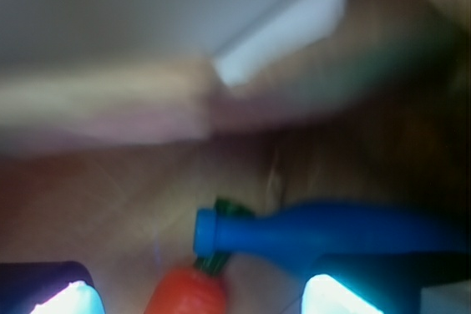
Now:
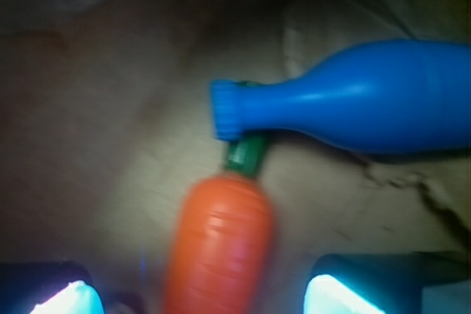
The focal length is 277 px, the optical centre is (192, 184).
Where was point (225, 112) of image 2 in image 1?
[205, 234]
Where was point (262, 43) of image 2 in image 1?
[254, 151]
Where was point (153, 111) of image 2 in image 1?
[147, 188]
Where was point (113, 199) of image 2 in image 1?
[99, 256]
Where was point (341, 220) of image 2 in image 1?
[284, 312]
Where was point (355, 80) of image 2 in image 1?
[314, 230]
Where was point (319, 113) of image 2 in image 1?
[279, 249]
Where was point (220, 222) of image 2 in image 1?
[183, 310]
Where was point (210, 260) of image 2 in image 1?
out of view
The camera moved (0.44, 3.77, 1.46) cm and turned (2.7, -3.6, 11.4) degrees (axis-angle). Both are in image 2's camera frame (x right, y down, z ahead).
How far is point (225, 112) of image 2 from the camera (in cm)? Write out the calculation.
In image 1: (205, 234)
Lens distortion: small
Corrected for the turn = (205, 234) rotated by (-2.7, 3.6, -11.4) degrees = (234, 242)
Shift in y = 242 - 112 = 130 px
Pixels from centre = 242 - 184 = 58 px
Depth = (focal length * move down - pixels from centre * move ahead) / shift = (277 * 3.77 - 58 * 1.46) / 130 = (1044.29 - 84.68) / 130 = 959.61 / 130 = 7.4 cm
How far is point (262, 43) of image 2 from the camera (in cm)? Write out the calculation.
In image 1: (254, 151)
Lens distortion: small
Corrected for the turn = (254, 151) rotated by (-2.7, 3.6, -11.4) degrees = (265, 150)
Shift in y = 150 - 43 = 107 px
Pixels from centre = 150 - 184 = -34 px
Depth = (focal length * move down - pixels from centre * move ahead) / shift = (277 * 3.77 - (-34) * 1.46) / 107 = (1044.29 - (-49.64)) / 107 = 1093.93 / 107 = 10.2 cm
